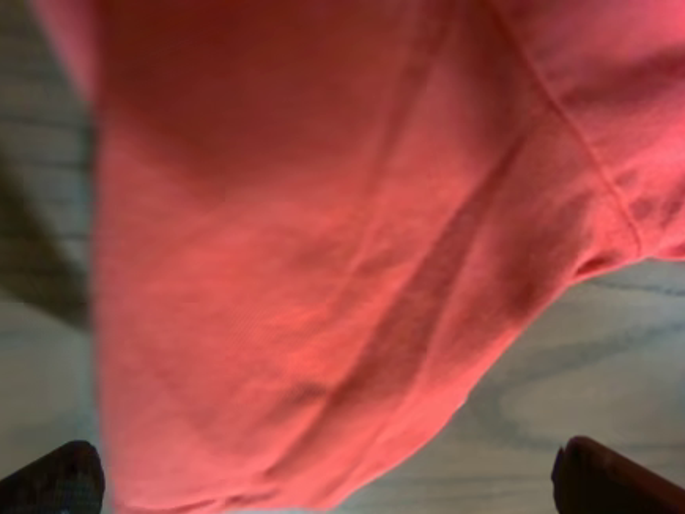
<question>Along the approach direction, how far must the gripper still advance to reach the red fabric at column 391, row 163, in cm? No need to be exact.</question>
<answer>3 cm</answer>
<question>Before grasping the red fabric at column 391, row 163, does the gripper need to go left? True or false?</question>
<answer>false</answer>
